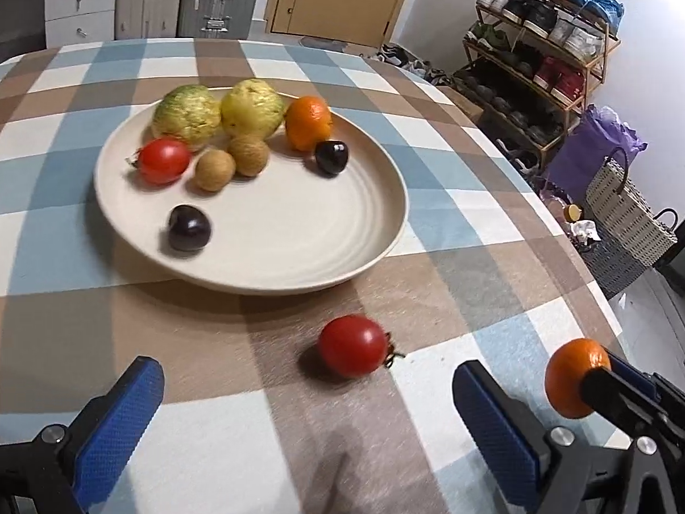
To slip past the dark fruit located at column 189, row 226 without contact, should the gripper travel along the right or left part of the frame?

right

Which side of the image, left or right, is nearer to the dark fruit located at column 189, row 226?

left

